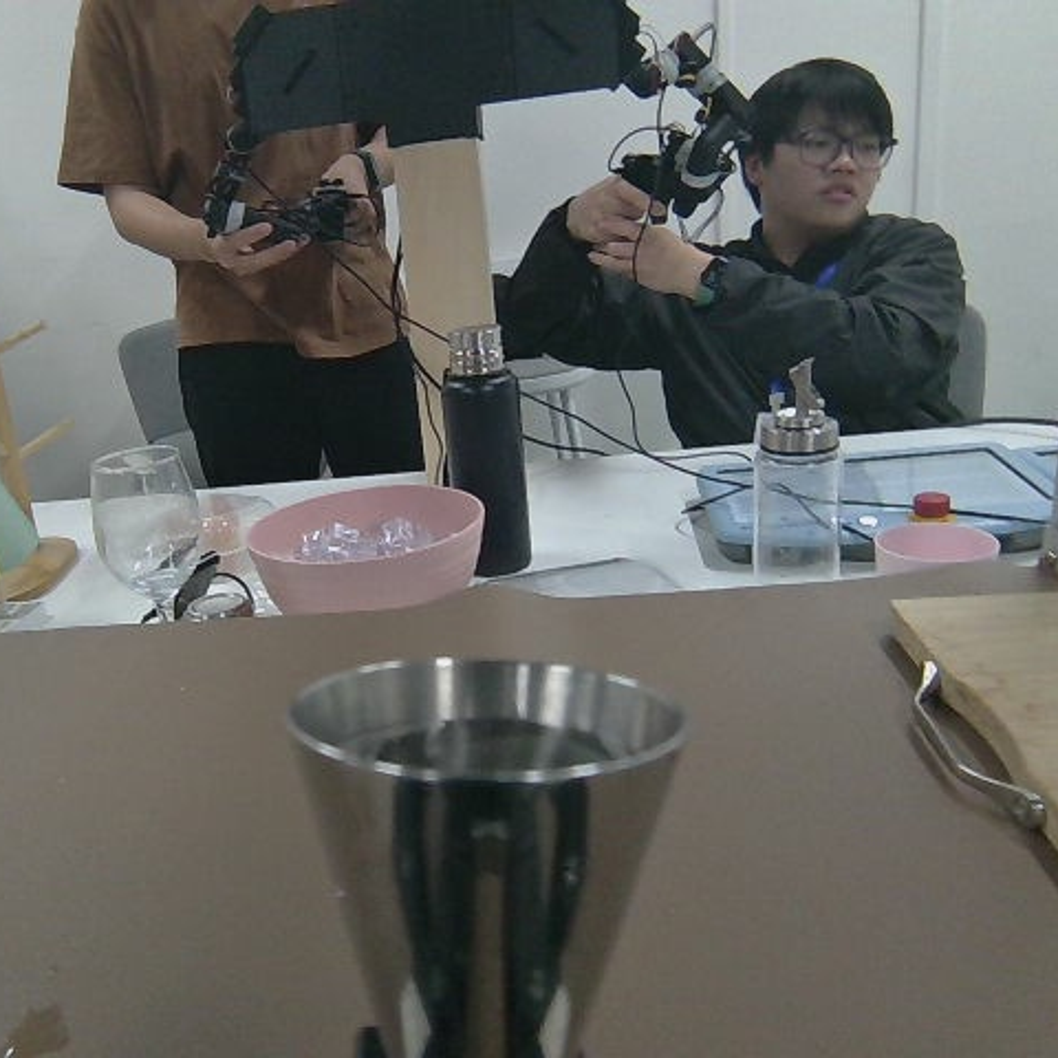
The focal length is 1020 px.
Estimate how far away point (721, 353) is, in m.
1.450
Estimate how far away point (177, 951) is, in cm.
36.9
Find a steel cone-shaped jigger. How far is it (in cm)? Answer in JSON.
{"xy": [488, 794], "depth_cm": 15.1}
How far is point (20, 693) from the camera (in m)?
0.590
